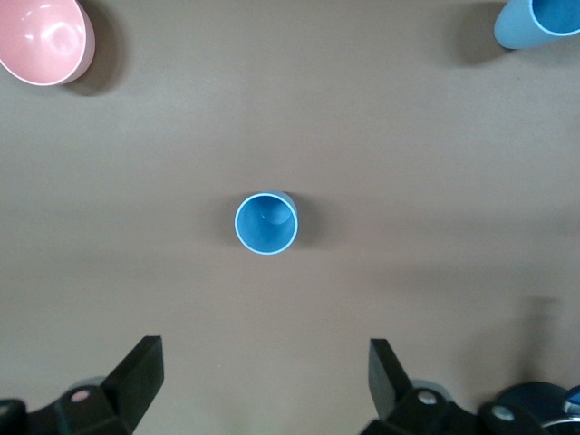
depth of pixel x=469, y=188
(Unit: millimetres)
approximately 512 mm
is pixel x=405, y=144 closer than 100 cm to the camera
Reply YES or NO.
YES
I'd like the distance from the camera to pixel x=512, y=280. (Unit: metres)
approximately 0.54 m
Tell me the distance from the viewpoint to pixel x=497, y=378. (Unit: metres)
approximately 0.58 m
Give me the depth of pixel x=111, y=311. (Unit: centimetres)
approximately 60 cm
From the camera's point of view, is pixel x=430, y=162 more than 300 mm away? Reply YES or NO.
YES
